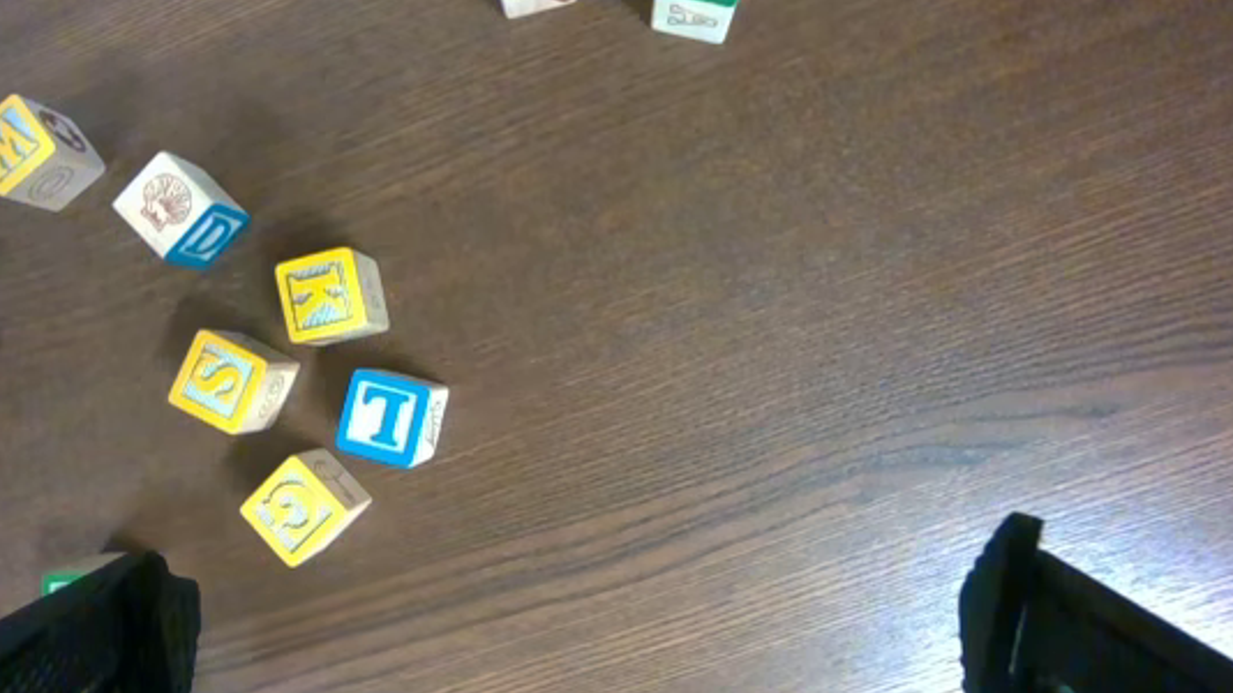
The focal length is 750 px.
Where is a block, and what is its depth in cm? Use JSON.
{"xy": [174, 206], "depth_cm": 28.5}
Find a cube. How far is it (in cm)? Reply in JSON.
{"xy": [308, 500], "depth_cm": 27.3}
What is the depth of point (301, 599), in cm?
30.2
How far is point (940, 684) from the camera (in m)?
0.277
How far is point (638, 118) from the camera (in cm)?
30.2
